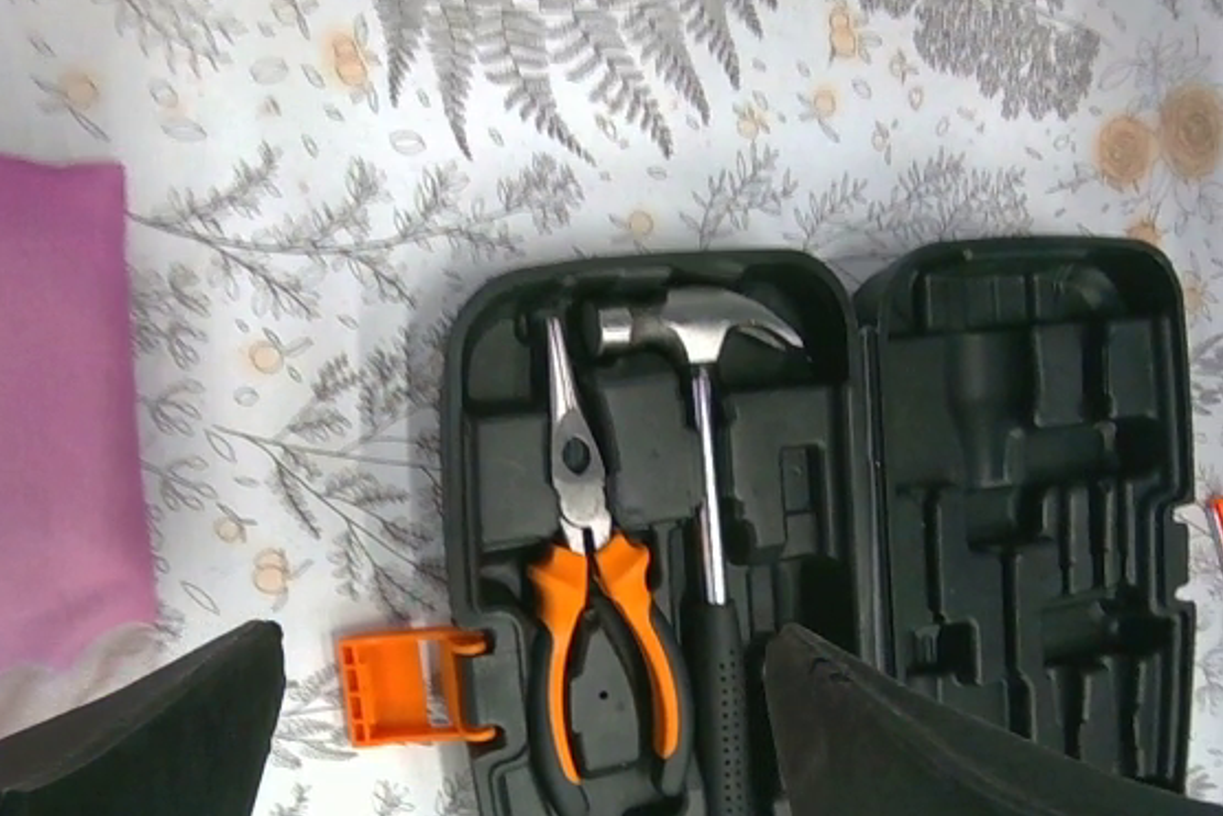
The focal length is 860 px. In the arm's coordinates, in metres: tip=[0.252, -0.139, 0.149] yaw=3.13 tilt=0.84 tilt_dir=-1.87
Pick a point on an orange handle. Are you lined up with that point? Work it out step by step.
Orange handle: at (621, 564)
Where the gripper would land if lowered straight down: (399, 554)
Offset right in the image: about 0.067 m
Offset up in the image: about -0.002 m
Image right, in the arm's axes = (cos(yaw), sin(yaw)) = (cos(3.13), sin(3.13)) = (-1.000, 0.012)
Image up, in the arm's axes = (-sin(yaw), cos(yaw)) = (-0.012, -1.000)
Move = offset right * image right + offset up * image up = 0.067 * (-1.000, 0.012) + (-0.002) * (-0.012, -1.000) = (-0.067, 0.003) m
Target = tip + move = (0.252, -0.139) + (-0.067, 0.003) = (0.185, -0.136) m
Length of the move = sqrt((-0.067)^2 + 0.003^2) = 0.067 m
Lined up (within 0.02 m)? 0.067 >= 0.02, so no
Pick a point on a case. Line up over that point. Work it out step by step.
Case: at (955, 478)
Where the gripper would land if lowered straight down: (399, 554)
Offset right in the image: about 0.209 m
Offset up in the image: about 0.024 m
Image right, in the arm's axes = (cos(yaw), sin(yaw)) = (cos(3.13), sin(3.13)) = (-1.000, 0.012)
Image up, in the arm's axes = (-sin(yaw), cos(yaw)) = (-0.012, -1.000)
Move = offset right * image right + offset up * image up = 0.209 * (-1.000, 0.012) + 0.024 * (-0.012, -1.000) = (-0.209, -0.021) m
Target = tip + move = (0.252, -0.139) + (-0.209, -0.021) = (0.043, -0.160) m
Length of the move = sqrt((-0.209)^2 + (-0.021)^2) = 0.210 m
Lined up before the move (within 0.02 m)? 0.210 >= 0.02, so no
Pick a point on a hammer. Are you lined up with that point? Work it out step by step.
Hammer: at (696, 317)
Where the gripper would land if lowered straight down: (399, 554)
Offset right in the image: about 0.093 m
Offset up in the image: about 0.077 m
Image right, in the arm's axes = (cos(yaw), sin(yaw)) = (cos(3.13), sin(3.13)) = (-1.000, 0.012)
Image up, in the arm's axes = (-sin(yaw), cos(yaw)) = (-0.012, -1.000)
Move = offset right * image right + offset up * image up = 0.093 * (-1.000, 0.012) + 0.077 * (-0.012, -1.000) = (-0.094, -0.076) m
Target = tip + move = (0.252, -0.139) + (-0.094, -0.076) = (0.158, -0.215) m
Length of the move = sqrt((-0.094)^2 + (-0.076)^2) = 0.121 m
Lined up (within 0.02 m)? 0.121 >= 0.02, so no
